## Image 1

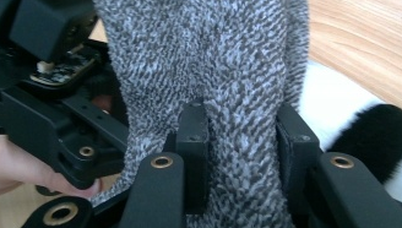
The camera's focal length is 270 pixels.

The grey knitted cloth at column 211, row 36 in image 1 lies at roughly 3 inches from the camera.
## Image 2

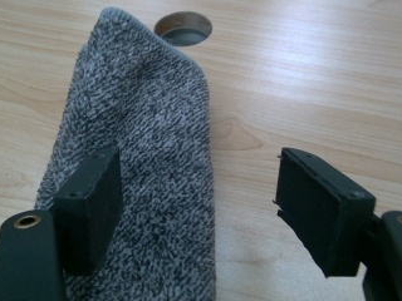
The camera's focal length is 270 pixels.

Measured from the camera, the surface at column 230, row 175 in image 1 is 3 inches away.
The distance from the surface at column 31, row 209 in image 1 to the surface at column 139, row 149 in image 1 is 9 inches.
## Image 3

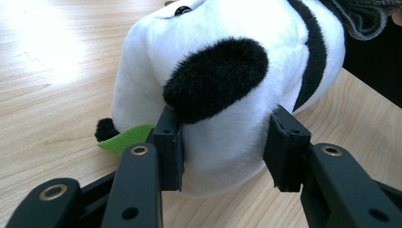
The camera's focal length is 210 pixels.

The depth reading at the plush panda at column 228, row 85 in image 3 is 3 inches.
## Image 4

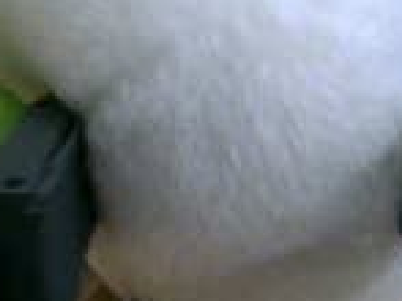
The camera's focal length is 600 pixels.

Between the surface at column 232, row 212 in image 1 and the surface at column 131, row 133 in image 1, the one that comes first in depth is the surface at column 232, row 212 in image 1.
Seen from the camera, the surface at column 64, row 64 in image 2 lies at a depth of 8 inches.
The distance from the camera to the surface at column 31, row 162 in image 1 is 6 inches.
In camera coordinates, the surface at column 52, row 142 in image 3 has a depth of 6 inches.
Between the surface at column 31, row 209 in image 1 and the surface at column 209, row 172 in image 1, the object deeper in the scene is the surface at column 31, row 209 in image 1.
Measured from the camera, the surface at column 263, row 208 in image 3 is 7 inches away.
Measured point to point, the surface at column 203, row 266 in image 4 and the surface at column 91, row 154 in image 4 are 1 inch apart.
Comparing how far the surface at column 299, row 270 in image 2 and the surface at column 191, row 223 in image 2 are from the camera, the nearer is the surface at column 191, row 223 in image 2.
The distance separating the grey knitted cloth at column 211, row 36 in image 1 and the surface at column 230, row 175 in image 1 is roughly 2 inches.
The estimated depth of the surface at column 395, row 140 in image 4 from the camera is 3 inches.
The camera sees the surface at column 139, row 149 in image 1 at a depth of 4 inches.
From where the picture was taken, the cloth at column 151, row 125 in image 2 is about 4 inches away.
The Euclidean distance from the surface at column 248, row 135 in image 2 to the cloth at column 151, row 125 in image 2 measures 3 inches.
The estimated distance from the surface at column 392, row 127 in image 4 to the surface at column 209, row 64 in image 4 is 1 inch.
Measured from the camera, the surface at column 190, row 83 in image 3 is 4 inches away.
